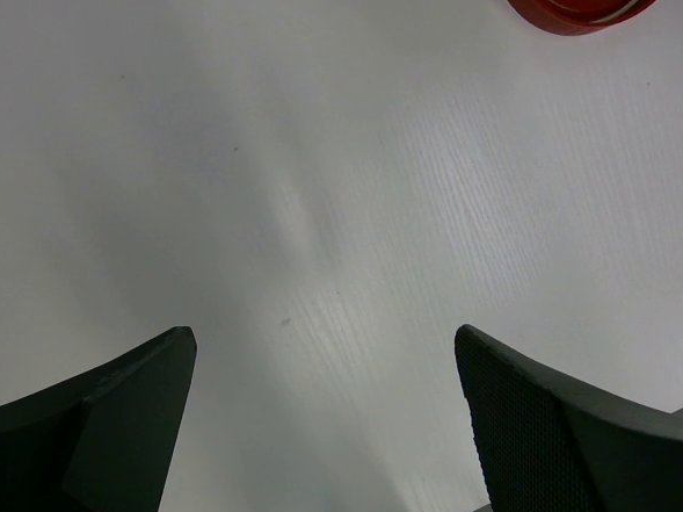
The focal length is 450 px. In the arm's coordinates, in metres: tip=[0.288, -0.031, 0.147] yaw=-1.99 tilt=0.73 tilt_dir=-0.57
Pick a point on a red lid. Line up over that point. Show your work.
Red lid: pixel (558, 17)
Spot straight below the gripper: (294, 279)
Gap right in the image ~ 0.153 m
Gap up in the image ~ 0.151 m
Image right, in the arm's axes = (cos(yaw), sin(yaw)) = (cos(-1.99), sin(-1.99)) = (-0.407, -0.913)
Image up, in the arm's axes = (-sin(yaw), cos(yaw)) = (0.913, -0.407)
Move = gap right * image right + gap up * image up = 0.153 * (-0.407, -0.913) + 0.151 * (0.913, -0.407) = (0.076, -0.201) m
Goal = tip + move = (0.288, -0.031) + (0.076, -0.201) = (0.364, -0.232) m
Distance to move = sqrt(0.076**2 + (-0.201)**2) = 0.215 m
Lined up to begin with (within 0.02 m)? 0.215 >= 0.02, so no
